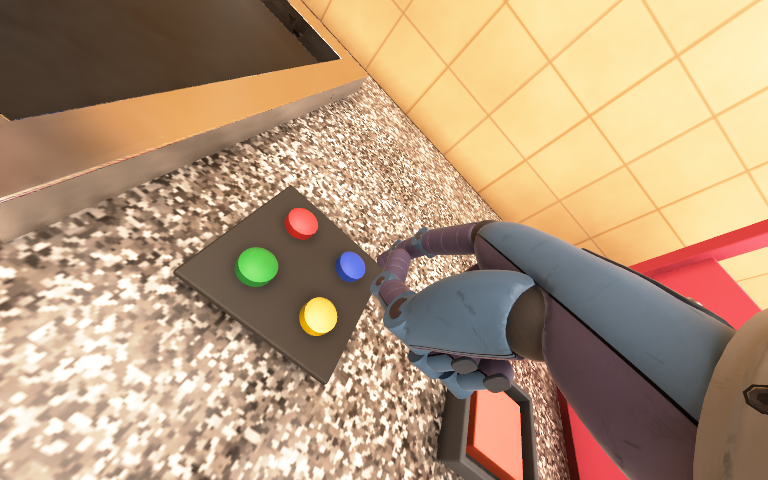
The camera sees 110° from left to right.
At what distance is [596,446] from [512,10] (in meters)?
0.64

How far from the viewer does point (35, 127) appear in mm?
147

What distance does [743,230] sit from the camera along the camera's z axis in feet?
1.22

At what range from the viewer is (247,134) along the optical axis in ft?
0.90

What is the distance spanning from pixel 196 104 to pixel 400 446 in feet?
1.07

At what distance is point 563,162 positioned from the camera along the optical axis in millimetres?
541

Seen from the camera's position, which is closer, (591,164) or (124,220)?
(124,220)

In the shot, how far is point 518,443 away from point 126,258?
1.240 ft

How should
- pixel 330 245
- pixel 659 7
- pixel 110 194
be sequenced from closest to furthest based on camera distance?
1. pixel 110 194
2. pixel 330 245
3. pixel 659 7

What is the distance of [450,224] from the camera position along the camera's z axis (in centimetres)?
47.7

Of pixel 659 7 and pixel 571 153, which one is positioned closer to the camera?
pixel 659 7

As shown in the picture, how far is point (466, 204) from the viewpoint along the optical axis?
0.56m

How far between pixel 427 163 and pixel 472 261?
0.21 m

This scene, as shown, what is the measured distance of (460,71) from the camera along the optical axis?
1.673 ft

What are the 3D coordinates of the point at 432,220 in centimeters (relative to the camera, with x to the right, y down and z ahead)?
(7.9, -3.2, 44.4)

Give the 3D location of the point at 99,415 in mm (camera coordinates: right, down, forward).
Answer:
(-143, 88, 137)

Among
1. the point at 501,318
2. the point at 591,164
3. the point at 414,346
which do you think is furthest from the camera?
the point at 591,164

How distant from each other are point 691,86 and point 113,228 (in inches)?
28.87

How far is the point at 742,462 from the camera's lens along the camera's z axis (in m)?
0.04

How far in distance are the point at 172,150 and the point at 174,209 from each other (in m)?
0.04

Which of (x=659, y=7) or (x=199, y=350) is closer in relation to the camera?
(x=199, y=350)

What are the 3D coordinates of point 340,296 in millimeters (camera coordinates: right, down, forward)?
(-39, 50, 244)

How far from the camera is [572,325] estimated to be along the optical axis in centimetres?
6.5
